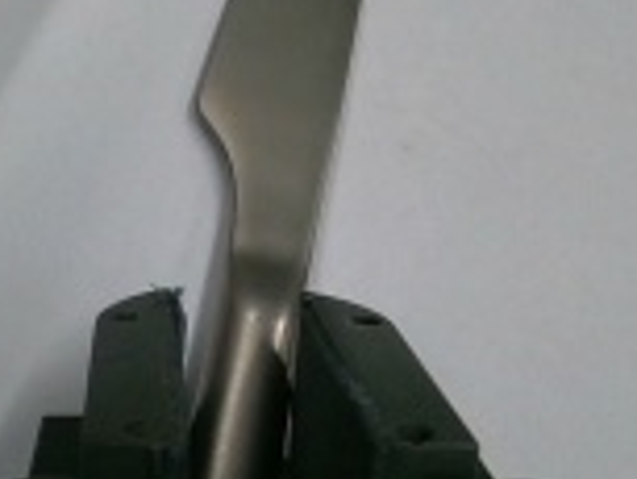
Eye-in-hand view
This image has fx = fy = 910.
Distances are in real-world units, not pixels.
1. How far is it from the spot at (301, 39) over to the spot at (10, 447)?
78 mm
2. Which has the larger depth value, the knife at (285, 106) or the spot at (60, 435)?
the knife at (285, 106)
3. In terms of distance to the camera, which is greater: the spot at (10, 447) or the spot at (301, 39)?
the spot at (301, 39)
